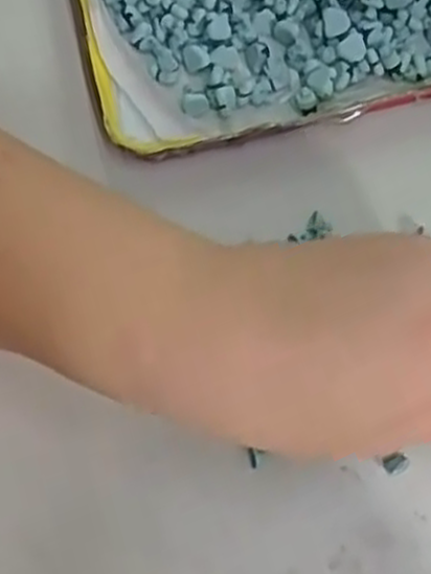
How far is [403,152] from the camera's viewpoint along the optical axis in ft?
1.081

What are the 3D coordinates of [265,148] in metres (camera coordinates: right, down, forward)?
(0.020, -0.056, 0.329)

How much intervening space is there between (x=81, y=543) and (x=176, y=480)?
0.036 meters

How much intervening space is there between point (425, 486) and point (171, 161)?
0.155 m

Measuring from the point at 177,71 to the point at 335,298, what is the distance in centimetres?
15.7

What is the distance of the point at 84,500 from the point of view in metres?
0.298

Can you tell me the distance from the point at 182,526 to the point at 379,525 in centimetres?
6.7

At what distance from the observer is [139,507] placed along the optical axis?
0.977 feet

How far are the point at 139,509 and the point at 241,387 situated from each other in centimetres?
10.2

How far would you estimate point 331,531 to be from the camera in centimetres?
29.1

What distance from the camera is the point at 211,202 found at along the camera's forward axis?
0.331m

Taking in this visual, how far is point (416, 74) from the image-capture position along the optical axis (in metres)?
0.332

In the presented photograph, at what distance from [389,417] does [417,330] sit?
24 mm

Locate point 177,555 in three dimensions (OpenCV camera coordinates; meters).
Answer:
(-0.011, 0.088, 0.295)

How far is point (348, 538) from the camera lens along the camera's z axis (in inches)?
11.44

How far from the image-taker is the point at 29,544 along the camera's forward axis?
0.973 feet

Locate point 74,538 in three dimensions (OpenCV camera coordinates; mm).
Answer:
(-45, 82, 297)

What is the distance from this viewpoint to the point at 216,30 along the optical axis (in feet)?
1.103
